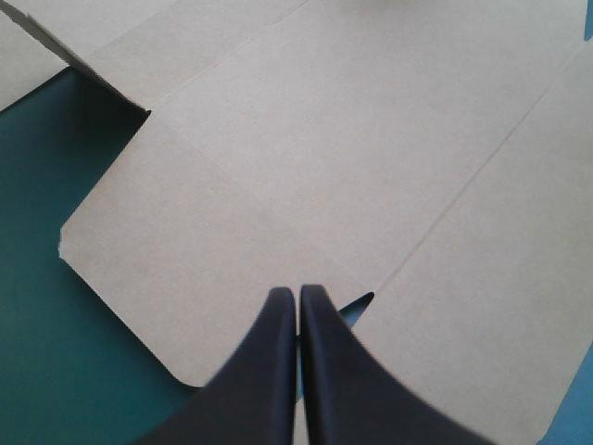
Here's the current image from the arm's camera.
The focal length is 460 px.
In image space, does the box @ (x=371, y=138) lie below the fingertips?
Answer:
No.
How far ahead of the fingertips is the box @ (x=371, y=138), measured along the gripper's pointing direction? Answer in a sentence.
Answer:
The forward offset of the box @ (x=371, y=138) from the gripper's fingertips along the approach axis is 9.1 inches.
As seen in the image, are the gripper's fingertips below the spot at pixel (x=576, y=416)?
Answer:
No.
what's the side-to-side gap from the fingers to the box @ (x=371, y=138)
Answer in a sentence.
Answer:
For the fingers to line up with the box @ (x=371, y=138), the hand should shift 2.3 inches to the right.
